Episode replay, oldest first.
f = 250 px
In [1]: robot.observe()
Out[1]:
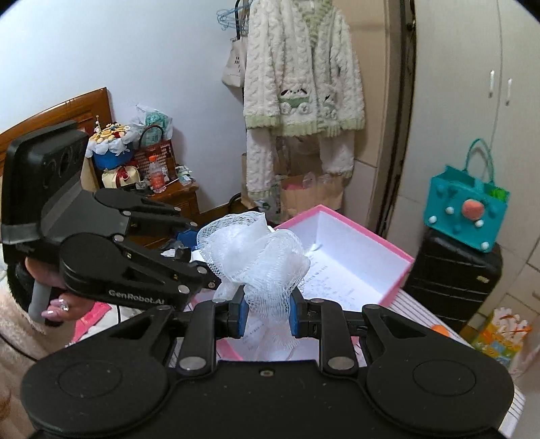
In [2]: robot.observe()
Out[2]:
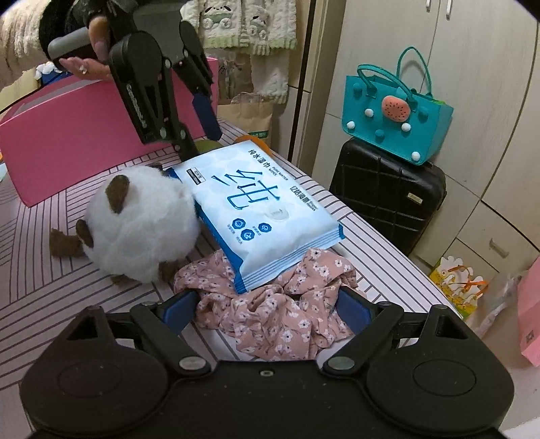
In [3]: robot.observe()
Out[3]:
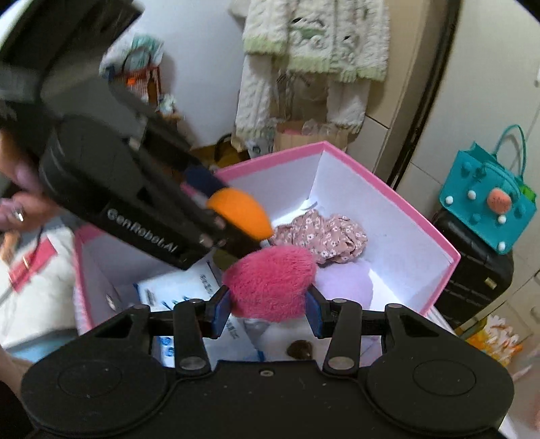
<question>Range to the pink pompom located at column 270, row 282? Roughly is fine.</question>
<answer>Approximately 13 centimeters.</answer>
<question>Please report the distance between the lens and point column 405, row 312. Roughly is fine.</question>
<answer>Approximately 8 centimeters.</answer>
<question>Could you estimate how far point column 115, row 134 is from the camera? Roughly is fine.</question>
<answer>Close to 10 centimeters.</answer>
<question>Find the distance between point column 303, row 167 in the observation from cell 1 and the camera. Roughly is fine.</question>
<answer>Somewhere near 143 centimeters.</answer>
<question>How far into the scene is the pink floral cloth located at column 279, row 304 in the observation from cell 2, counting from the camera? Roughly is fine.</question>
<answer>I'd estimate 13 centimeters.</answer>
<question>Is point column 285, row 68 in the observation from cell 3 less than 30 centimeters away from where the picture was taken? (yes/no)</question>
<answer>no</answer>
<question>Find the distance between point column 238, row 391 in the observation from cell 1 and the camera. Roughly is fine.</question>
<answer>Point column 238, row 391 in the observation from cell 1 sits about 5 centimeters away.</answer>
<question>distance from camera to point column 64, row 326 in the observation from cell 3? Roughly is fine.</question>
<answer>About 41 centimeters.</answer>
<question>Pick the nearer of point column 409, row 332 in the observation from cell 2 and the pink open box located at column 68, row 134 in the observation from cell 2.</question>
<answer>Closer: point column 409, row 332 in the observation from cell 2</answer>
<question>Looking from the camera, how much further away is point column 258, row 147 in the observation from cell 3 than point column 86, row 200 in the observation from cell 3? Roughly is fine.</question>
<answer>I'd say 109 centimeters.</answer>
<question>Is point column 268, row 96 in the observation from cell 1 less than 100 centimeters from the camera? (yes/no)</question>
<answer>yes</answer>
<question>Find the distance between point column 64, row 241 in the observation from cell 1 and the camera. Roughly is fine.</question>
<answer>12 centimeters from the camera.</answer>
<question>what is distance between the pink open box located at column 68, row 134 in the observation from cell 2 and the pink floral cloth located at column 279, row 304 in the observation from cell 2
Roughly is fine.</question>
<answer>26 centimeters or so.</answer>
